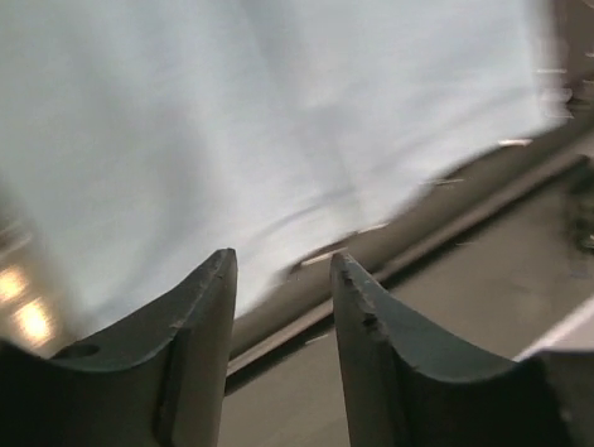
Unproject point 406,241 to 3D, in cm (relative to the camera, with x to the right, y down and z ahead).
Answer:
(6.1, 1.0, 27.7)

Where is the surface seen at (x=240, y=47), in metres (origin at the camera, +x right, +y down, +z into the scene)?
(-0.023, -0.072, 0.197)

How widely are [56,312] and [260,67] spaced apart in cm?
13.1

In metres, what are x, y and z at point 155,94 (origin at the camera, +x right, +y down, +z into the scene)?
(-0.055, -0.050, 0.188)

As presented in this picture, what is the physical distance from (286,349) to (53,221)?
0.134 meters

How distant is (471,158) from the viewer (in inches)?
10.91

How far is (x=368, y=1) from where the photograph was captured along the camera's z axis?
8.50 inches

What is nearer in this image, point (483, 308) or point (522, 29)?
point (522, 29)

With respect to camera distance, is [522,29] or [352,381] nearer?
[352,381]

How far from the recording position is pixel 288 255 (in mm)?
242

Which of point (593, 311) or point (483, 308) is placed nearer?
point (483, 308)

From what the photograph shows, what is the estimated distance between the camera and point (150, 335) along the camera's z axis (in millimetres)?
85

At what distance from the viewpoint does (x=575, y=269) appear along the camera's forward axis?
0.355m

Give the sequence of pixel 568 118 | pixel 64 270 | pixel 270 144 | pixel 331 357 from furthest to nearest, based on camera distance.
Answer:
pixel 568 118, pixel 331 357, pixel 270 144, pixel 64 270

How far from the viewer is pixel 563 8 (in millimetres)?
271

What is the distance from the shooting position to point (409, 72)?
23.8 centimetres

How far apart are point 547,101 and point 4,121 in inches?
11.14

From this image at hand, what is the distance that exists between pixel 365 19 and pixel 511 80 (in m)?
0.104

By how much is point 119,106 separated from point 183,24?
0.131ft

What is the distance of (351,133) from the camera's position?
235 mm

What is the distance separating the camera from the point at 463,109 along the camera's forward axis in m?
0.262

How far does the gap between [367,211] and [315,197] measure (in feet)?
0.110

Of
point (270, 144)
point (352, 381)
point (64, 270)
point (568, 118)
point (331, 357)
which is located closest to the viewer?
point (352, 381)
